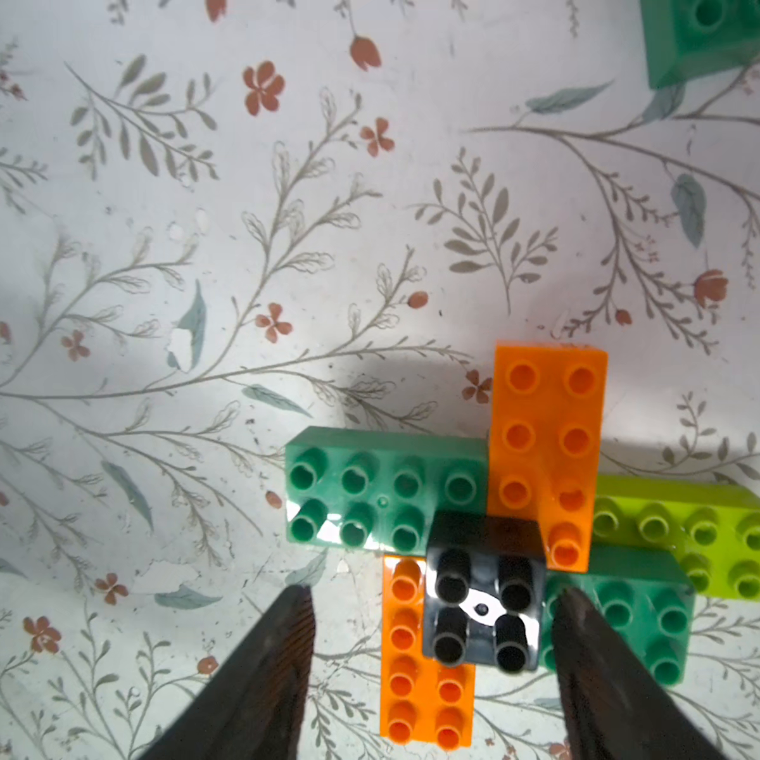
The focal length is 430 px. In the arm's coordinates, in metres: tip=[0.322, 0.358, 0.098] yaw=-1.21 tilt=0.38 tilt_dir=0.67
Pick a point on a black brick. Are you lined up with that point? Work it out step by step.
Black brick: at (481, 605)
Where the gripper would land: (441, 587)
Gap right in the picture ≈ 0.010 m
Gap up in the picture ≈ -0.005 m
Picture right, in the arm's axes = (cos(yaw), sin(yaw)) = (cos(-1.21), sin(-1.21)) = (0.353, -0.936)
Picture up, in the arm's axes = (-sin(yaw), cos(yaw)) = (0.936, 0.353)
Move = gap right × picture right + gap up × picture up = 0.010 × (0.353, -0.936) + (-0.005) × (0.936, 0.353) = (-0.001, -0.011) m
Goal = tip + move = (0.322, 0.358) + (-0.001, -0.011) = (0.321, 0.347) m
Distance to move = √((-0.001)² + (-0.011)²) = 0.011 m
Lined up (within 0.02 m)? 0.011 < 0.02, so yes
